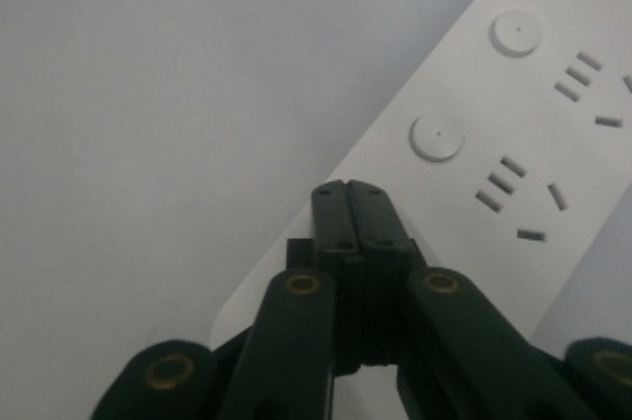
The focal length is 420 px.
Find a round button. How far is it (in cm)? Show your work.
Position in the image: (518, 27)
Edges: (491, 34), (541, 34)
Size in pixels = 541 − 491 = 50 px
Physical size ≈ 1.5 cm
Depth = focal length × physical size ÷ size in pixels = 420 × 1.5 ÷ 50 = 12.6 cm
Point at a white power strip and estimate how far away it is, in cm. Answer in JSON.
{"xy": [506, 147], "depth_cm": 11.8}
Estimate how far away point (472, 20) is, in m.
0.127
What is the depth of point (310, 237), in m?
0.091
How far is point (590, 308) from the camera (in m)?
0.139
